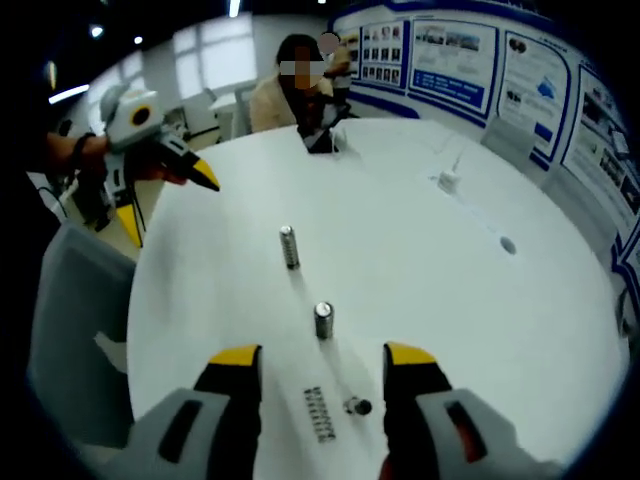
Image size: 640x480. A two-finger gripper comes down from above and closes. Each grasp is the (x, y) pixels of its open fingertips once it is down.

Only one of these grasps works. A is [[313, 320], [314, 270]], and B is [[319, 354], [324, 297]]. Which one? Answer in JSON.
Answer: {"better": "B", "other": "finger_hits_object"}

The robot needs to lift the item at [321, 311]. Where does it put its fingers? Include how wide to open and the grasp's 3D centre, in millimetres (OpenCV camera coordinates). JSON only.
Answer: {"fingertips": [[325, 356], [326, 295]], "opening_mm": 57, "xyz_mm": [2, 65, 169]}

